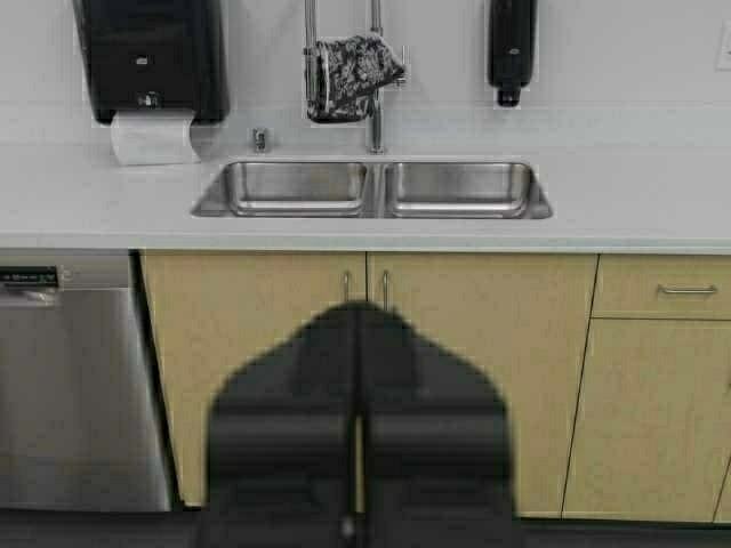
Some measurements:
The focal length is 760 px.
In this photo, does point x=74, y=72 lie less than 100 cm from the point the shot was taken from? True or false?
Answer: False
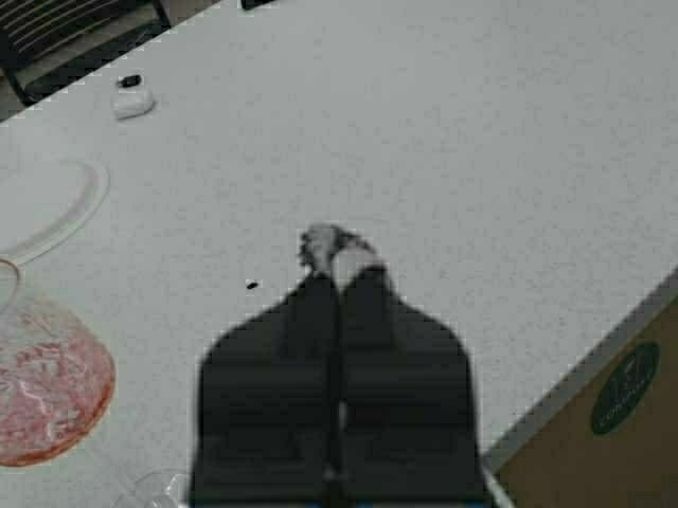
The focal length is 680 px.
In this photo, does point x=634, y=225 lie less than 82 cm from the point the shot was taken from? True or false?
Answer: True
